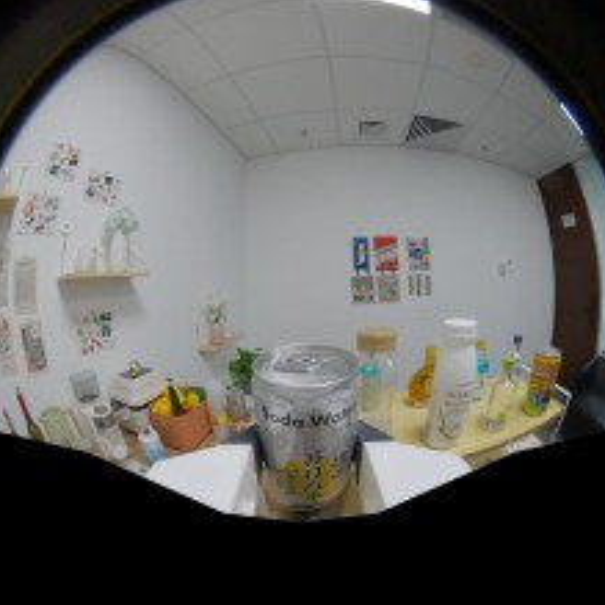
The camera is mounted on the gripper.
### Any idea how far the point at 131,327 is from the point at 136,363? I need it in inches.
8.2 in

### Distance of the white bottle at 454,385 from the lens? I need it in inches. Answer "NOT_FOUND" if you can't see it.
7.7 in

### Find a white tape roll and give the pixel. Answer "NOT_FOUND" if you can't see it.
NOT_FOUND

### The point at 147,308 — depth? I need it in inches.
37.5 in

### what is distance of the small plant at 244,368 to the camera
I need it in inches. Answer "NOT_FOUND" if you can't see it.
55.3 in

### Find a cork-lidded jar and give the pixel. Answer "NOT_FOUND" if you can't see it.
377,357

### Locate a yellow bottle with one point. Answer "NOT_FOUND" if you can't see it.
424,377

